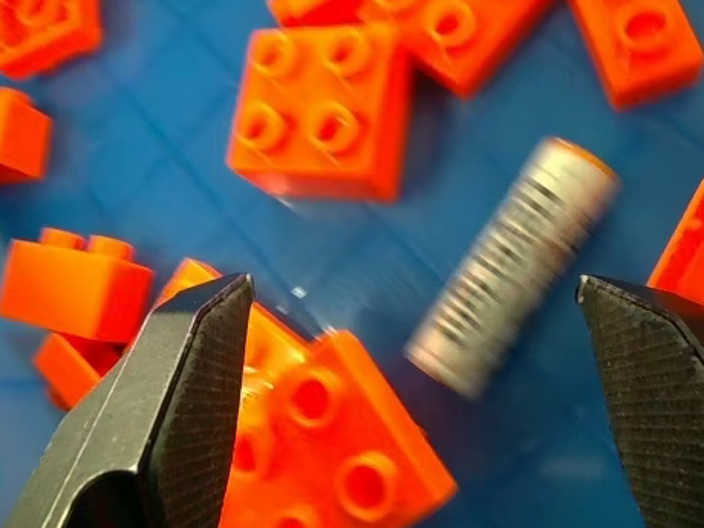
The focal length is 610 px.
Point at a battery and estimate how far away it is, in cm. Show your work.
Position in the image: (563, 190)
Endpoints: (438, 379), (588, 152)
Size in the image = sqrt((588 - 438)**2 + (379 - 152)**2) = 272 px
True size ~ 5.1 cm
Distance = focal length * true size / size in the image = 610 * 5.1 / 272 = 11.4 cm
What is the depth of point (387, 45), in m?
0.126
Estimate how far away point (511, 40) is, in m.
0.128
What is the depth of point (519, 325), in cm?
11.4
